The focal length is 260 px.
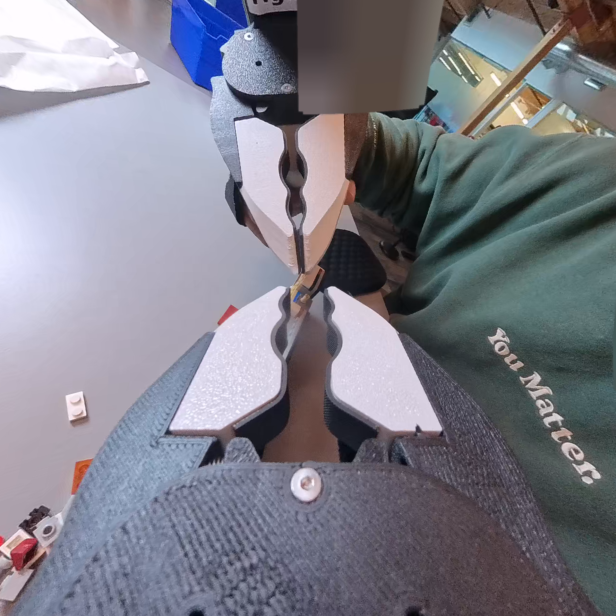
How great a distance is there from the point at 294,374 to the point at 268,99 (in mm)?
221

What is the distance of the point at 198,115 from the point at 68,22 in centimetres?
16.6

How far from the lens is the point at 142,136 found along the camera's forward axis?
1.098 ft

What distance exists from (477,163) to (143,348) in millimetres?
417

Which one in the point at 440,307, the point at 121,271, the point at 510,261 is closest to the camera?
the point at 121,271

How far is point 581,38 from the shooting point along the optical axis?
387.8 cm

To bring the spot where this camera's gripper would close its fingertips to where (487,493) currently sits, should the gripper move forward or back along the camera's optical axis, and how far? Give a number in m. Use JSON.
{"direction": "back", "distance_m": 0.092}

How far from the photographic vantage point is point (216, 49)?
1.745 feet

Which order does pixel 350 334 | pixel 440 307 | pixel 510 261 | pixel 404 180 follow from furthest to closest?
pixel 404 180 → pixel 440 307 → pixel 510 261 → pixel 350 334

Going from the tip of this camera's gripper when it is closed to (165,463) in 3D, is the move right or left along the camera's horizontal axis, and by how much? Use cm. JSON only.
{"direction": "left", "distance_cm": 3.1}

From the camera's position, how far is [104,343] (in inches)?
7.47

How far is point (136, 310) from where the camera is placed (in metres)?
0.21

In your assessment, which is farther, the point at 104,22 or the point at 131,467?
the point at 104,22

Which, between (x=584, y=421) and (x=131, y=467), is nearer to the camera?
(x=131, y=467)

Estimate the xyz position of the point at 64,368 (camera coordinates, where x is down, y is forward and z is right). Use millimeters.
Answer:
(40, 170, -161)

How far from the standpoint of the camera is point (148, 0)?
0.70 metres

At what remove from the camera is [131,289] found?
0.729 feet

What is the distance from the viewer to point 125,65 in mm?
369

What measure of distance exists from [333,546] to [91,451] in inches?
7.22

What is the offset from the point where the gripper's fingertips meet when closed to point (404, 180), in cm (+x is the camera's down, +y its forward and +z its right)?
(-16.8, 21.6, 13.5)

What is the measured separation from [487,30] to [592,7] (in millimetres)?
1678

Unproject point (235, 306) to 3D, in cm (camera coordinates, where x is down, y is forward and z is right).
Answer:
(-0.2, 27.1, -7.6)

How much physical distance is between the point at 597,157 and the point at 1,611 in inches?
20.38

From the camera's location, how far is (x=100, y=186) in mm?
261

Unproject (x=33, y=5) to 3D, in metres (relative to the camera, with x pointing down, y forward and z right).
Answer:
(-0.356, 0.304, -0.323)

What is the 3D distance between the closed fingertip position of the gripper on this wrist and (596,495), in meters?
0.25

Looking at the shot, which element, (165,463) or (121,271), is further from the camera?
(121,271)
